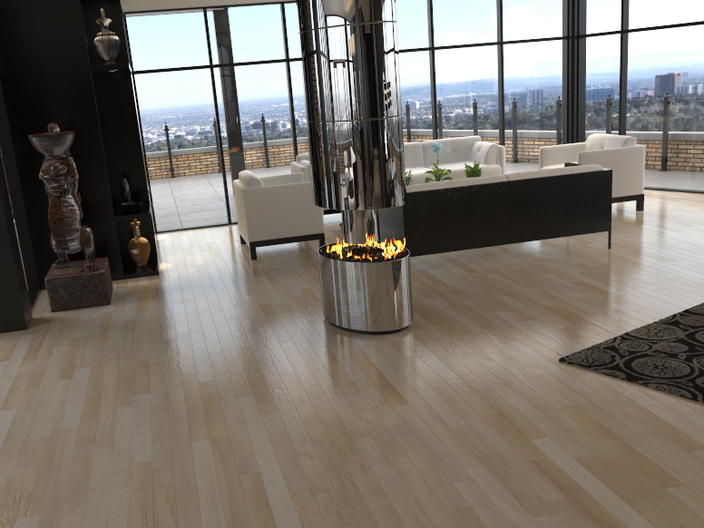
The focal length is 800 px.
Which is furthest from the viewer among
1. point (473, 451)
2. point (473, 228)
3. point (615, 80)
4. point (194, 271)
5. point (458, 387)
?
point (615, 80)

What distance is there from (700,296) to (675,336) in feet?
3.40

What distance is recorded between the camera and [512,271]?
7.13 metres

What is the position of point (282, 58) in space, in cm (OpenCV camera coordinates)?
(-90, -265, 1055)

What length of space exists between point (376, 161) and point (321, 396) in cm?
165

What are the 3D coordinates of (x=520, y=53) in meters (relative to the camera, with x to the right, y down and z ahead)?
(2.31, -2.88, 11.33)

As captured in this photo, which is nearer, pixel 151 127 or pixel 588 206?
pixel 588 206

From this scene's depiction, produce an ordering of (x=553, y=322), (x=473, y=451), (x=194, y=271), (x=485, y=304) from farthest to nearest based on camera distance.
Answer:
(x=194, y=271)
(x=485, y=304)
(x=553, y=322)
(x=473, y=451)

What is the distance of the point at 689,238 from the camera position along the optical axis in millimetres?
7893

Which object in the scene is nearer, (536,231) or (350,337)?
(350,337)

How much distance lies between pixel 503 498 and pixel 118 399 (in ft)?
8.27

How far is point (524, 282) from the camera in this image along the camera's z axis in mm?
6744

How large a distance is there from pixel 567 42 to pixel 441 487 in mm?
9253

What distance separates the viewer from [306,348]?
548cm

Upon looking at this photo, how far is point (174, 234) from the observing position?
10.3m

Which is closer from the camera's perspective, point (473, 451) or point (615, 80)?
point (473, 451)

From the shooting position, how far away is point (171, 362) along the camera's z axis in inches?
213

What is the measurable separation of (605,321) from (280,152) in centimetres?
615

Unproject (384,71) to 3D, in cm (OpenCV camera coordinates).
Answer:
(20, -123, 526)

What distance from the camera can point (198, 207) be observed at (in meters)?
10.6

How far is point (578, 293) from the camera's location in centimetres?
631

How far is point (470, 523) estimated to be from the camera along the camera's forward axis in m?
3.19

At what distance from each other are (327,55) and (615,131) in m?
6.97
